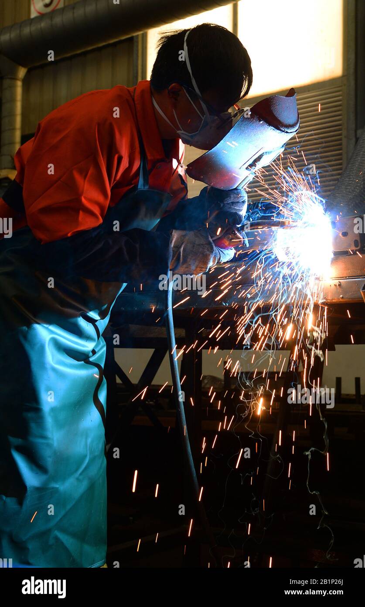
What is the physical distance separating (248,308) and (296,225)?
0.44m

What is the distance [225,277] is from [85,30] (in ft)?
14.3

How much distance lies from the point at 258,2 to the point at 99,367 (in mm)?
4150

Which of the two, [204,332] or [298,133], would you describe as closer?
[204,332]

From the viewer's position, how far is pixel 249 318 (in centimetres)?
218

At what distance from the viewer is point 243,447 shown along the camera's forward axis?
4.30 metres

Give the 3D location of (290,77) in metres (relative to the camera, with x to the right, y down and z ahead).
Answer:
(0.88, -1.84, 4.33)

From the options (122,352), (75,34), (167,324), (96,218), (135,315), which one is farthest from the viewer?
(122,352)

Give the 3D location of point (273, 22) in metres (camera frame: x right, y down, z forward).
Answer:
(0.75, -2.30, 4.37)

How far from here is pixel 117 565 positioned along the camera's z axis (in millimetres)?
2154

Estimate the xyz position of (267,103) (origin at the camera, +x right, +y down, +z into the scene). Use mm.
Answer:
(205, -482, 1282)

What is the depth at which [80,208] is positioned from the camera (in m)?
1.20

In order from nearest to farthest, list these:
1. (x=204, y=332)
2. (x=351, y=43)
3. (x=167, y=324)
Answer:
1. (x=167, y=324)
2. (x=204, y=332)
3. (x=351, y=43)

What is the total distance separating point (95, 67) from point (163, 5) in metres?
1.49

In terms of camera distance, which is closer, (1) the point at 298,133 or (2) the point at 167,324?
(2) the point at 167,324

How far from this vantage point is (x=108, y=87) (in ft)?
18.6

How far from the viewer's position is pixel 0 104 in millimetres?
6582

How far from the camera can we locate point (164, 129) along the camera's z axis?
1.42m

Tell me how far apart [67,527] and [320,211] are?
1.17 m

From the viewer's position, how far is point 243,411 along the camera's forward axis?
491 centimetres

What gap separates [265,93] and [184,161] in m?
0.90

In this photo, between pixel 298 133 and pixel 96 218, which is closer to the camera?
pixel 96 218

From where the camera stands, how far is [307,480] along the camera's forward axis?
3.35m
